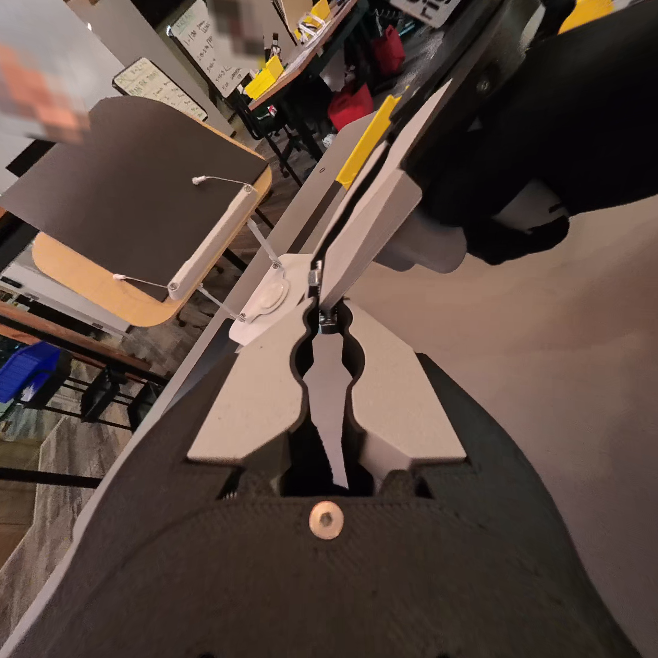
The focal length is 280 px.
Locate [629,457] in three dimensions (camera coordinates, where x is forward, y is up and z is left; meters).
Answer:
(0.191, -0.089, -0.208)

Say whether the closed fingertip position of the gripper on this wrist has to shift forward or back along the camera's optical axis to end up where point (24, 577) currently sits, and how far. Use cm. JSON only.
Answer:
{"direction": "forward", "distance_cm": 179.9}

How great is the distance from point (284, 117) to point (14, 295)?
11.277ft

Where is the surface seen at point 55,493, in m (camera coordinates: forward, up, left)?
(2.358, -1.406, 2.340)

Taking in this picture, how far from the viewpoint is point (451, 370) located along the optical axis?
0.955 ft

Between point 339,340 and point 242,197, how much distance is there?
0.27 metres

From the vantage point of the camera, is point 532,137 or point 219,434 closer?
point 219,434

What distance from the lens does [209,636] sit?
0.04m

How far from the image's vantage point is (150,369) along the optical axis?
2528mm

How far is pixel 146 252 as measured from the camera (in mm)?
414

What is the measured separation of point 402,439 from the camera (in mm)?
67

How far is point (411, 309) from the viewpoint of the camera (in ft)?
1.18

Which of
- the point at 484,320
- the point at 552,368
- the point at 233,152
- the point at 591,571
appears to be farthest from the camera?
the point at 233,152

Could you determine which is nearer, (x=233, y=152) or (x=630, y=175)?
(x=630, y=175)

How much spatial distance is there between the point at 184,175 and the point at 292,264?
9.41 inches

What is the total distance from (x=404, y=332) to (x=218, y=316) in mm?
498

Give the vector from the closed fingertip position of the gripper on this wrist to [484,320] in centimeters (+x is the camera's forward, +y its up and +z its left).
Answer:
(14.6, -0.6, -16.8)

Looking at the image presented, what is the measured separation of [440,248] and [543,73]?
0.07 meters

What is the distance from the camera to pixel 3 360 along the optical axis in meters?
4.21

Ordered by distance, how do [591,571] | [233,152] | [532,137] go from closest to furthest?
1. [532,137]
2. [591,571]
3. [233,152]

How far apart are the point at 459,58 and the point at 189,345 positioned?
2.54 meters

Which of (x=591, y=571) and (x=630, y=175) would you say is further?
(x=591, y=571)

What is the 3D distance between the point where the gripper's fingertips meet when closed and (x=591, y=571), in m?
0.24

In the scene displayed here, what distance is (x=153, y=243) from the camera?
0.42m

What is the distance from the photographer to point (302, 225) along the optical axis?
663mm

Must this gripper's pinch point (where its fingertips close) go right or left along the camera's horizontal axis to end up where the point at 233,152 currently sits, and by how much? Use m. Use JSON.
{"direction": "left", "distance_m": 0.159}

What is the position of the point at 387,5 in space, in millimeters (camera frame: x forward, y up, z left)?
(2488, 2914, -523)
